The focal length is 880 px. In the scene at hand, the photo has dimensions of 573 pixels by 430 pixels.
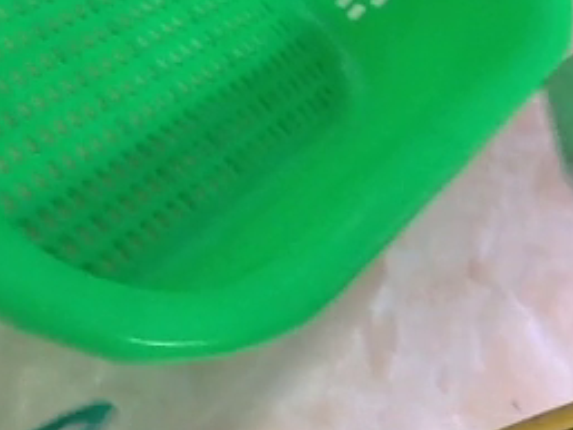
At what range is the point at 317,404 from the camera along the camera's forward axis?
305 millimetres

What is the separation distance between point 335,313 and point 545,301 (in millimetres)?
109

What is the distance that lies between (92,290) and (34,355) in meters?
0.092

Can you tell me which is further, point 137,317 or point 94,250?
point 94,250

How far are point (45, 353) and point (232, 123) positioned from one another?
0.384 ft

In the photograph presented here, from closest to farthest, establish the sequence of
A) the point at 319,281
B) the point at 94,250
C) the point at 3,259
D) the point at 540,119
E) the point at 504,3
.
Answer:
the point at 3,259 → the point at 319,281 → the point at 94,250 → the point at 504,3 → the point at 540,119

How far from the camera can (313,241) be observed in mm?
215

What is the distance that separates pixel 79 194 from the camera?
0.966 ft

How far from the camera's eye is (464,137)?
0.254m

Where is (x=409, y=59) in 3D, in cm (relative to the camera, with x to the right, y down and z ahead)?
(4.9, -6.3, 35.4)

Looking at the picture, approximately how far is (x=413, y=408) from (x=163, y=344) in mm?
162

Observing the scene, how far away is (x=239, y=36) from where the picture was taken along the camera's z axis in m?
0.359

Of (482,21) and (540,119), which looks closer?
(482,21)

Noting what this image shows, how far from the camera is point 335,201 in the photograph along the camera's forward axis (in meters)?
0.233

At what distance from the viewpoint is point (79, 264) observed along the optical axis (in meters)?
0.284

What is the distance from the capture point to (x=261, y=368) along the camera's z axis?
11.87 inches

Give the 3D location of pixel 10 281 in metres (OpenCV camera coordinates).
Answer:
(-0.055, 0.013, 0.176)

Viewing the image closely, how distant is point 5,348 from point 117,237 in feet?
0.173

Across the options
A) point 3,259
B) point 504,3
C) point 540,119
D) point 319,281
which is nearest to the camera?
point 3,259

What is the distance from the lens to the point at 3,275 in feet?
0.575

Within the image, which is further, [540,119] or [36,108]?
[540,119]

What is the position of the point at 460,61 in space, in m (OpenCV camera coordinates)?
(0.066, -0.058, 0.331)
